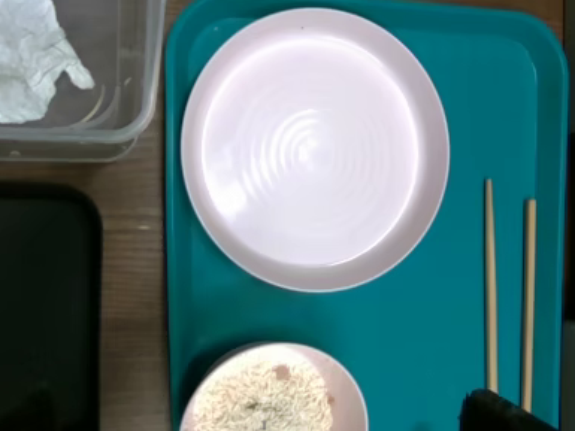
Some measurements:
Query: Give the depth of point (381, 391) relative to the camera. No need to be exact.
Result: 14 inches.
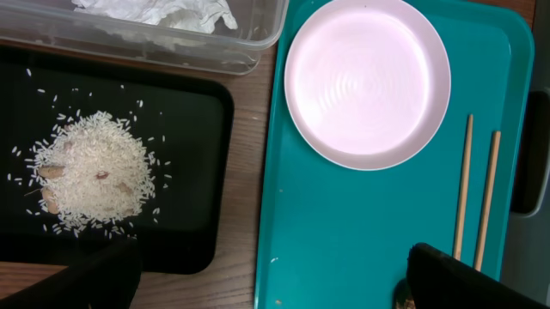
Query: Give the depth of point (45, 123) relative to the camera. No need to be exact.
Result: 11 inches.
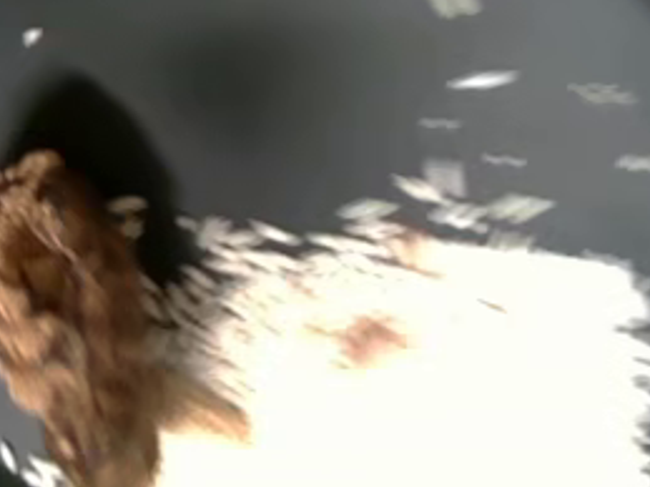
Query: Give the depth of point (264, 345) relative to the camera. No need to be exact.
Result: 6 inches.
